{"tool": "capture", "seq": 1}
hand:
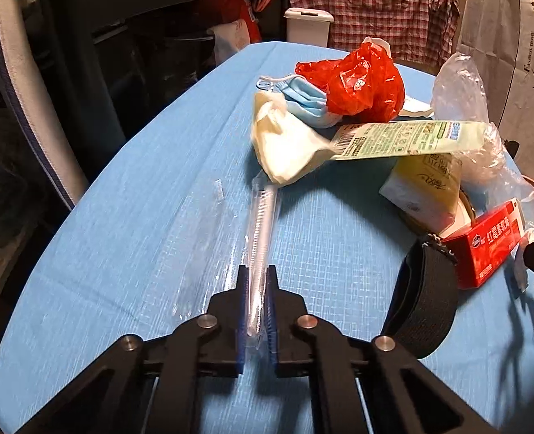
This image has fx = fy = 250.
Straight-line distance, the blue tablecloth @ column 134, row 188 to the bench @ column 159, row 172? 2.5 centimeters
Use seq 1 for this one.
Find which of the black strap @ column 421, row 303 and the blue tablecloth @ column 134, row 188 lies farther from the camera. The blue tablecloth
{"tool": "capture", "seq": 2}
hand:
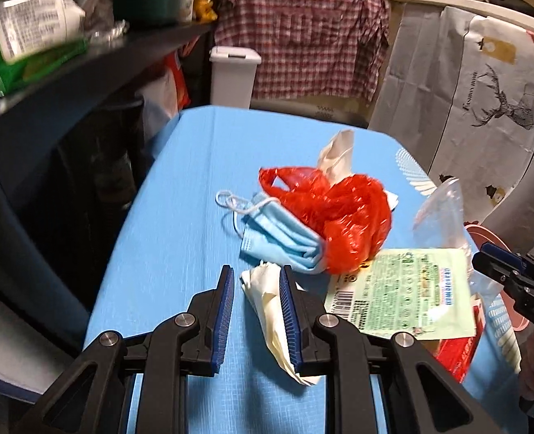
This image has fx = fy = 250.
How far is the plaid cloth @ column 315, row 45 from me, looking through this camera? 94.7 centimeters
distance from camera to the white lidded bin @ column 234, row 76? 84.6 centimeters
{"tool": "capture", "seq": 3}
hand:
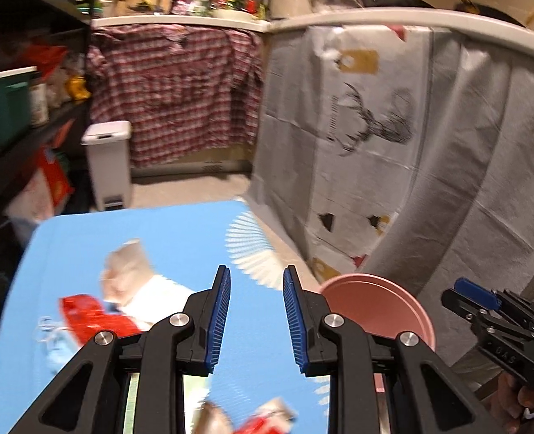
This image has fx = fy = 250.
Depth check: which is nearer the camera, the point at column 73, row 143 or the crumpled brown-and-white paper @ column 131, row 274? The crumpled brown-and-white paper @ column 131, row 274
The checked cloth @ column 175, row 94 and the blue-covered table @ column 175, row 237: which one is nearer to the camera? The blue-covered table
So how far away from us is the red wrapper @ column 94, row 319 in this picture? 20.6 centimeters
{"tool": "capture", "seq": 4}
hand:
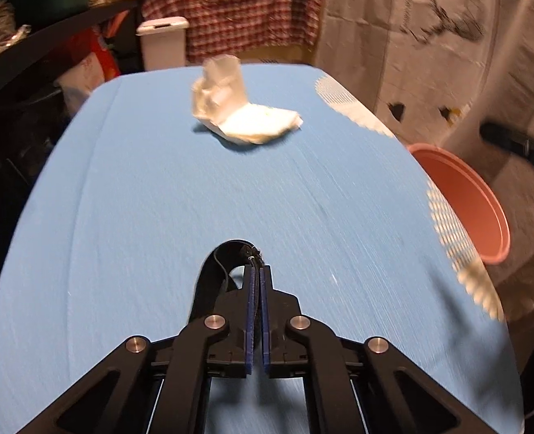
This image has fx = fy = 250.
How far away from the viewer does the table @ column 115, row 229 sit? 17.8 centimeters
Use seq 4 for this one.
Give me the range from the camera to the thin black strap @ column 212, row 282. 13.7 centimeters
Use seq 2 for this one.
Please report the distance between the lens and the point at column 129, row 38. 21.2 centimeters
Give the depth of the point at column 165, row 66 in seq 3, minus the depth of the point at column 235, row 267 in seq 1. 75.6 centimeters
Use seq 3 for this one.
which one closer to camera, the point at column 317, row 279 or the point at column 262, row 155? The point at column 317, row 279
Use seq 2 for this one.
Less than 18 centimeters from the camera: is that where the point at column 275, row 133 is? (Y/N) N
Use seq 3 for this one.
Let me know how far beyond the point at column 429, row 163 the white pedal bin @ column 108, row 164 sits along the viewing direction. 44.3 centimeters
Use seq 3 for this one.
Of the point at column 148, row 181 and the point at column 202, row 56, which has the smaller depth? The point at column 202, row 56
